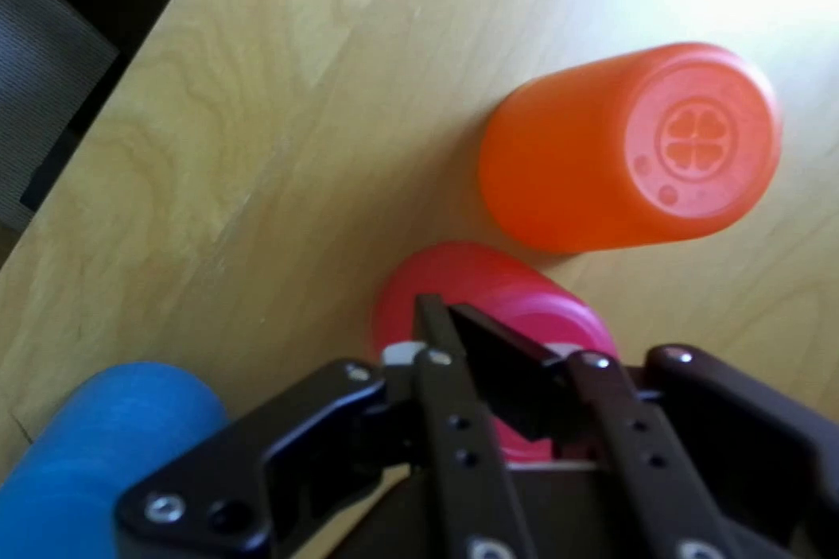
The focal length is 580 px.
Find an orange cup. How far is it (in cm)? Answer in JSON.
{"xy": [630, 150], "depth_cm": 16.3}
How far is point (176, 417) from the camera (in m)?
0.210
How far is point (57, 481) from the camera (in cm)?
16.5
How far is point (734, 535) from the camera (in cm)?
7.5
